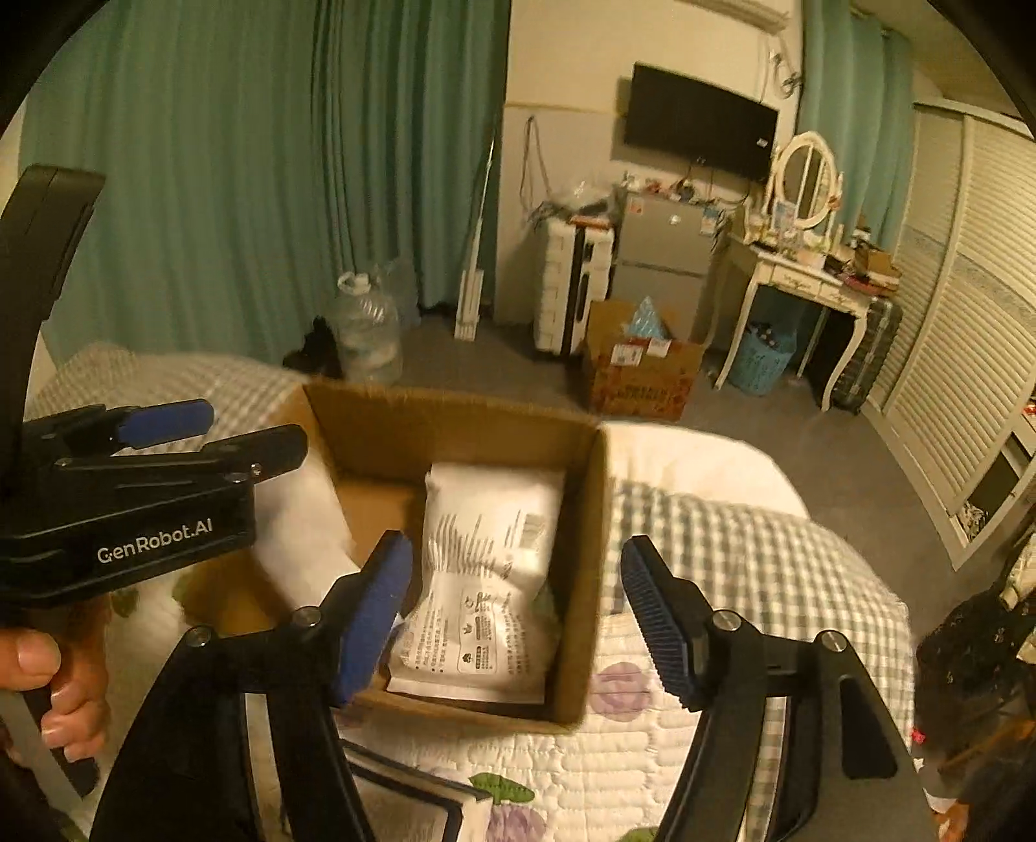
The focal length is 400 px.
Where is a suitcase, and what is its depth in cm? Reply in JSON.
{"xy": [574, 252], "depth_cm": 141.9}
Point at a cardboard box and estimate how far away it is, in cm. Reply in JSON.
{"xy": [645, 378], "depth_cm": 139.3}
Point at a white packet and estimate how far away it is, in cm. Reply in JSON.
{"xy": [480, 635], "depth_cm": 21.8}
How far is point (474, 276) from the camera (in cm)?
183.0
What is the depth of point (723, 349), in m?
1.772
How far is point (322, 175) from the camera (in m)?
1.519
